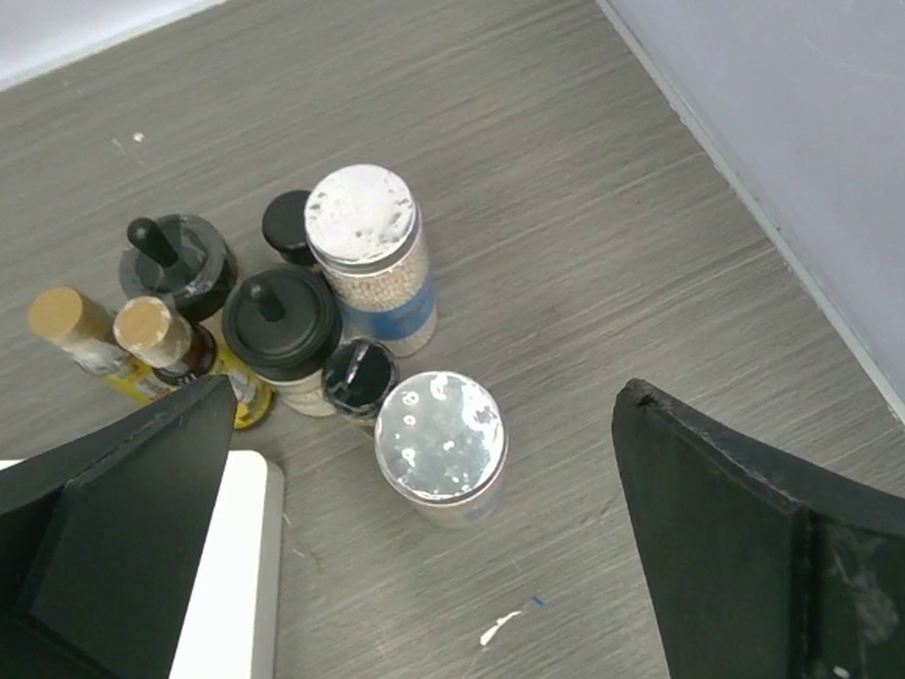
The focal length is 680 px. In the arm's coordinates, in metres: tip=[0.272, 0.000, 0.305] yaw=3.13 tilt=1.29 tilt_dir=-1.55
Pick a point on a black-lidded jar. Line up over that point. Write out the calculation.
Black-lidded jar: at (280, 312)
Going straight down, the gripper lands at: (459, 495)
Gap right in the picture ~ -0.094 m
Gap up in the picture ~ 0.099 m
Picture right, in the arm's axes = (cos(yaw), sin(yaw)) = (cos(3.13), sin(3.13)) = (-1.000, 0.012)
Picture up, in the arm's axes = (-sin(yaw), cos(yaw)) = (-0.012, -1.000)
Move = gap right * picture right + gap up * picture up = -0.094 * (-1.000, 0.012) + 0.099 * (-0.012, -1.000) = (0.093, -0.100) m
New position = tip + move = (0.272, 0.000) + (0.093, -0.100) = (0.365, -0.100) m
Length of the move = sqrt(0.093**2 + (-0.100)**2) = 0.137 m
Lined up to begin with (within 0.02 m)? 0.137 >= 0.02, so no
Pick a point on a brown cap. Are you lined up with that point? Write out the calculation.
Brown cap: at (155, 334)
Going straight down, the gripper lands at: (459, 495)
Gap right in the picture ~ -0.142 m
Gap up in the picture ~ 0.074 m
Picture right, in the arm's axes = (cos(yaw), sin(yaw)) = (cos(3.13), sin(3.13)) = (-1.000, 0.012)
Picture up, in the arm's axes = (-sin(yaw), cos(yaw)) = (-0.012, -1.000)
Move = gap right * picture right + gap up * picture up = -0.142 * (-1.000, 0.012) + 0.074 * (-0.012, -1.000) = (0.141, -0.076) m
New position = tip + move = (0.272, 0.000) + (0.141, -0.076) = (0.413, -0.076) m
Length of the move = sqrt(0.141**2 + (-0.076)**2) = 0.160 m
Lined up (within 0.02 m)? 0.160 >= 0.02, so no
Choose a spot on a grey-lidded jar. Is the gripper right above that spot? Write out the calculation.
Grey-lidded jar: at (362, 211)
Going straight down, the gripper lands at: (459, 495)
Gap right in the picture ~ -0.046 m
Gap up in the picture ~ 0.137 m
Picture right, in the arm's axes = (cos(yaw), sin(yaw)) = (cos(3.13), sin(3.13)) = (-1.000, 0.012)
Picture up, in the arm's axes = (-sin(yaw), cos(yaw)) = (-0.012, -1.000)
Move = gap right * picture right + gap up * picture up = -0.046 * (-1.000, 0.012) + 0.137 * (-0.012, -1.000) = (0.044, -0.138) m
New position = tip + move = (0.272, 0.000) + (0.044, -0.138) = (0.316, -0.138) m
Length of the move = sqrt(0.044**2 + (-0.138)**2) = 0.145 m
Lined up (within 0.02 m)? 0.145 >= 0.02, so no
